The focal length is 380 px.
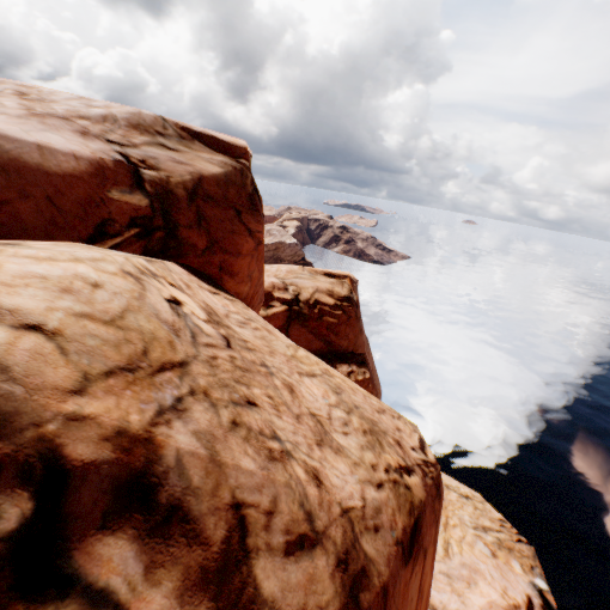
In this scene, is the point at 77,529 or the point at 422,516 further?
the point at 422,516

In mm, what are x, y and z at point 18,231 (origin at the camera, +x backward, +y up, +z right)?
(-6241, 1204, -4570)

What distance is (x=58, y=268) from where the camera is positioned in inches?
181

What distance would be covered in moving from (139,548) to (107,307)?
2.64m

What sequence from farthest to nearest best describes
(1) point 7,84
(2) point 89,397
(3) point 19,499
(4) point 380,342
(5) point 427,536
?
(4) point 380,342 > (1) point 7,84 > (5) point 427,536 > (2) point 89,397 > (3) point 19,499

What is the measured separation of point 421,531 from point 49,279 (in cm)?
724

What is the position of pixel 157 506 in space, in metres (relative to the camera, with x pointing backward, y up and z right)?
(-3.40, -1.66, -1.22)

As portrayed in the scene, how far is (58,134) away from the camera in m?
8.16

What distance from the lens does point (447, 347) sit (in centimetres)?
7018

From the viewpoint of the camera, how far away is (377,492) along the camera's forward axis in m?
6.26

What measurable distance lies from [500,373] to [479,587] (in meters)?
57.3

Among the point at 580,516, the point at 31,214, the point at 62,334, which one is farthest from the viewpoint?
the point at 580,516

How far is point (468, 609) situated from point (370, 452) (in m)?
9.15

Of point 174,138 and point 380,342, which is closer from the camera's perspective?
point 174,138

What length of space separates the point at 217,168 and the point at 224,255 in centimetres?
303

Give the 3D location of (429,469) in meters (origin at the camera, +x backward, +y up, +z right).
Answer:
(-8.67, -3.60, 2.78)

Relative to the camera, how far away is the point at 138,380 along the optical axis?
415 cm

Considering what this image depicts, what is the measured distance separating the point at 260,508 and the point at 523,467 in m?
48.2

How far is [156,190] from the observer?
8986 mm

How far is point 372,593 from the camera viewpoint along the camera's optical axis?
4.91m

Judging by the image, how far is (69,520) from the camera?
2885mm

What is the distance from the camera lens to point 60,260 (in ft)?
15.7

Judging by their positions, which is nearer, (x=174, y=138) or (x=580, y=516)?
(x=174, y=138)
